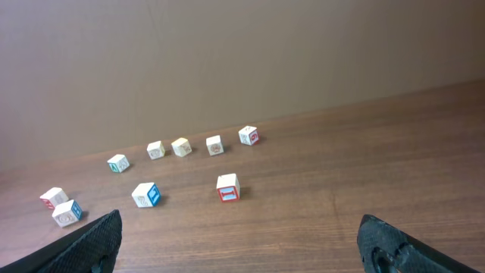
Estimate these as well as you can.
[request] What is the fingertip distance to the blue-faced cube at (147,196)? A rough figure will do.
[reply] 14in
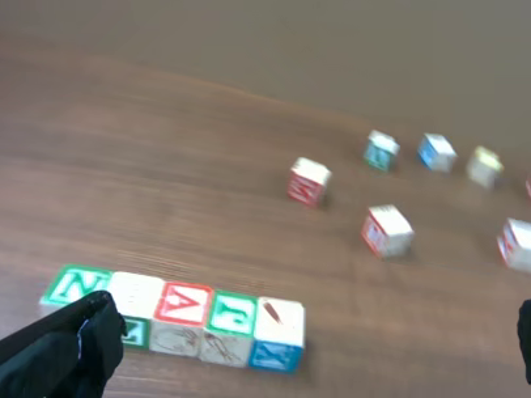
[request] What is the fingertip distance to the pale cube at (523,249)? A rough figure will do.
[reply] 15in
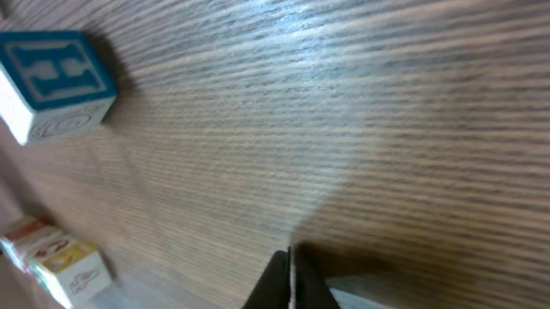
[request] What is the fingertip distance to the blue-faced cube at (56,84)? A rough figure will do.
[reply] 4in
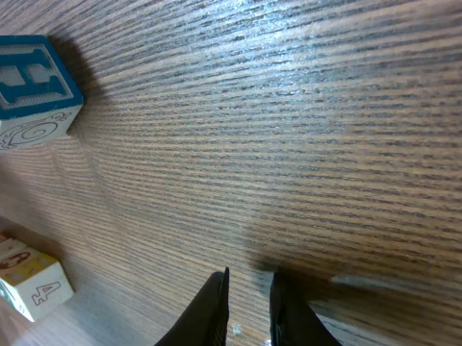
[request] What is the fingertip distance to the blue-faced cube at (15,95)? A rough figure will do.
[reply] 4in
